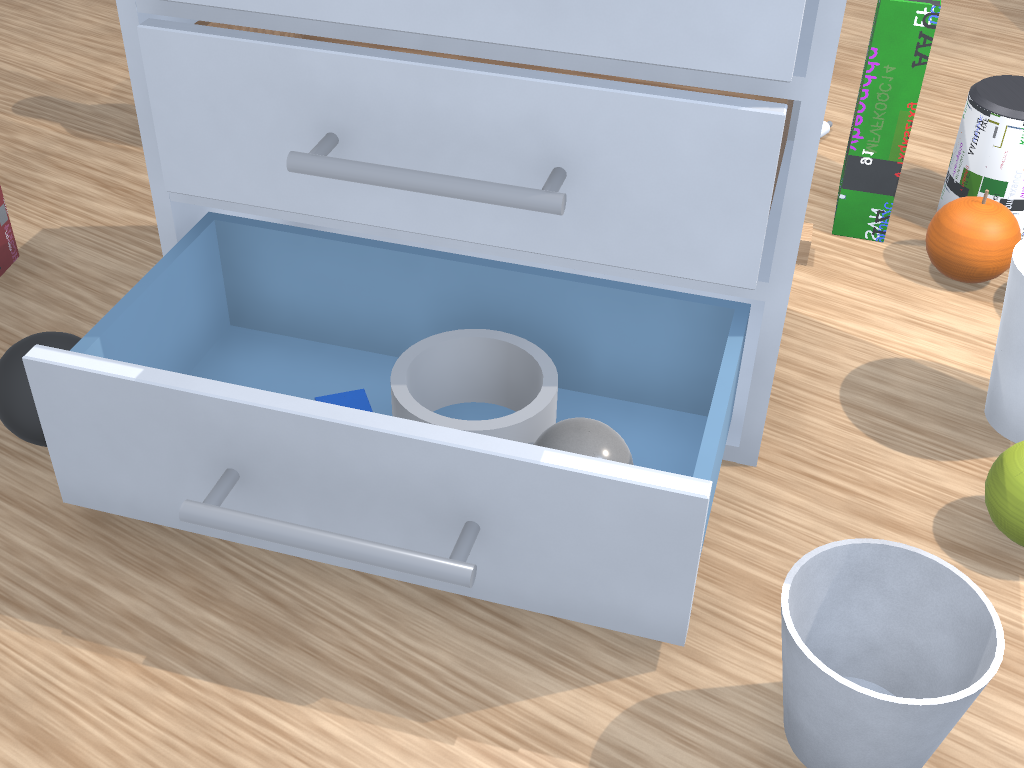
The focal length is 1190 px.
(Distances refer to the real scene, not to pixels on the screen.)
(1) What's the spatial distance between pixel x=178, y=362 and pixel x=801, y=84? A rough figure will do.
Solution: 393 mm
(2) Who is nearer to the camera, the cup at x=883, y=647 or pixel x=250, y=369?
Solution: The cup at x=883, y=647
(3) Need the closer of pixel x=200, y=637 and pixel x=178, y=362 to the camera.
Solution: Pixel x=200, y=637
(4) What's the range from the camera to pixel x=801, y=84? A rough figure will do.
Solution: 557 mm
